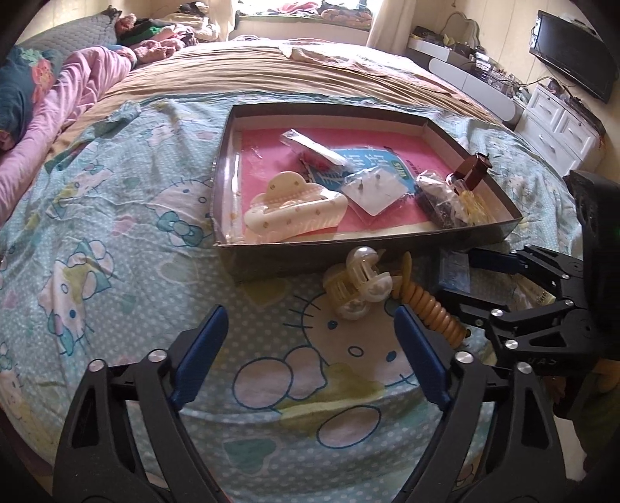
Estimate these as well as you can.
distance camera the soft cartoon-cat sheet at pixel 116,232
6 inches

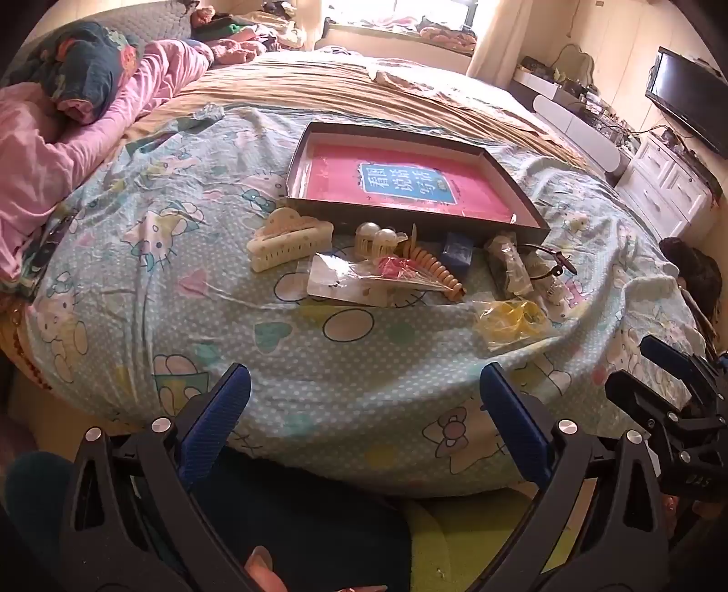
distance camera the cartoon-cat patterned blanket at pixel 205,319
8 inches

